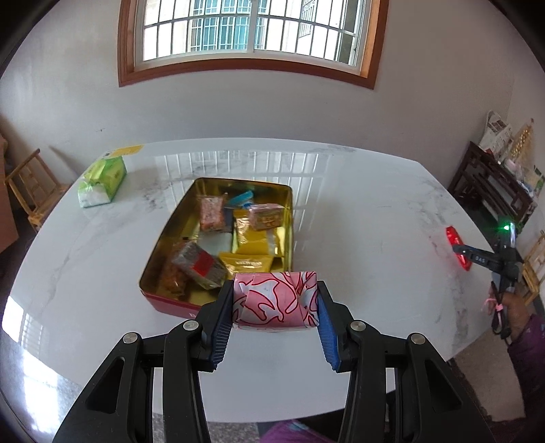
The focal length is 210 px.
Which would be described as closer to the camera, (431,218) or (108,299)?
(108,299)

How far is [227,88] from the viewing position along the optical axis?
926 mm

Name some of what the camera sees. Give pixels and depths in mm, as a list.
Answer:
- tin (290, 204): 329 mm

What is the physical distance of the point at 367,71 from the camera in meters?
0.916

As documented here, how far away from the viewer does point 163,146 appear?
56.8cm

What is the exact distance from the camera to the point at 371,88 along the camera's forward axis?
39.05 inches

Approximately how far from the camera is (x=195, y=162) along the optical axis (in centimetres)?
49.9

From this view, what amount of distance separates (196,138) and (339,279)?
3.762 feet

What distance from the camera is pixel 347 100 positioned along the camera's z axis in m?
1.053

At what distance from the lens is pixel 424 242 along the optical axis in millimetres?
370

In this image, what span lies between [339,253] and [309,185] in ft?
0.637

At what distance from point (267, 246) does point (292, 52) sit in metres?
1.259

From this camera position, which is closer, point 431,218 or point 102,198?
point 102,198

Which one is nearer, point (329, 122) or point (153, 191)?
point (153, 191)

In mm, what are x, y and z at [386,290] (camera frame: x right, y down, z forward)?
(177, 92, 283)

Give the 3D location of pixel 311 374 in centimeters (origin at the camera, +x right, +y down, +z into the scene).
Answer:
(4.4, 16.4, 19.5)

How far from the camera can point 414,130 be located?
4.001 feet

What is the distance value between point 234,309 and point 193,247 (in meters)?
0.153
